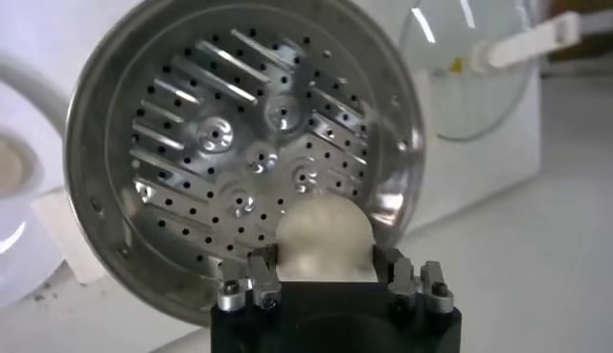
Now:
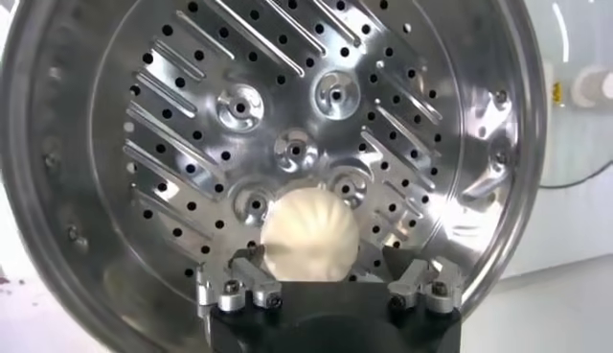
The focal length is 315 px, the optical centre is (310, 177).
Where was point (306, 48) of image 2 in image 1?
[256, 82]
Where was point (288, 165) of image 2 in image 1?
[257, 168]
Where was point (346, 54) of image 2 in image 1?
[285, 81]
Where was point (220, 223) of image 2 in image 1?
[216, 219]
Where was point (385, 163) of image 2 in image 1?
[327, 153]
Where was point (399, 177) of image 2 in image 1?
[340, 162]
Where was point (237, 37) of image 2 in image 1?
[203, 85]
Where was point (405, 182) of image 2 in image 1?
[345, 164]
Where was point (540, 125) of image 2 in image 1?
[421, 118]
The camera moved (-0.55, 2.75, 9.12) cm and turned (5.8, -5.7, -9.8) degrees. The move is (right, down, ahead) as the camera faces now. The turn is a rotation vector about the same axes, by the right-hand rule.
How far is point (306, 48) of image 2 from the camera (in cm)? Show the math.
Same point in image 1: (256, 82)
Lens distortion: small
Without the rotation = (256, 82) rotated by (-5.8, 5.7, 9.8) degrees = (302, 112)
Parallax in y = 112 - 48 = 64 px
Pixels from centre = 112 - 177 = -65 px
Depth = (focal length · move down - pixels from centre · move ahead) / parallax = (315 · 2.75 - (-65) · 9.12) / 64 = (866.25 - (-592.8)) / 64 = 1459.05 / 64 = 22.8 cm
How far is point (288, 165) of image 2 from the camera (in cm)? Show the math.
Same point in image 1: (257, 168)
Lens distortion: small
Without the rotation = (257, 168) rotated by (-5.8, 5.7, 9.8) degrees = (288, 194)
Parallax in y = 194 - 165 = 29 px
Pixels from centre = 194 - 177 = 17 px
Depth = (focal length · move down - pixels from centre · move ahead) / parallax = (315 · 2.75 - 17 · 9.12) / 29 = (866.25 - 155.04) / 29 = 711.21 / 29 = 24.5 cm
